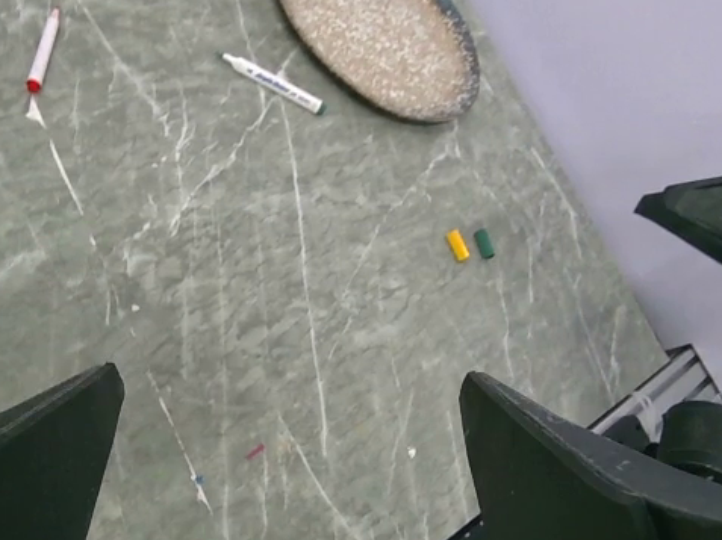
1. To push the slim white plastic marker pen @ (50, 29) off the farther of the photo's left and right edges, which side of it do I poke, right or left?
Left.
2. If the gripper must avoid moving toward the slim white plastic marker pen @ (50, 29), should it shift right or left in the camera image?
Right.
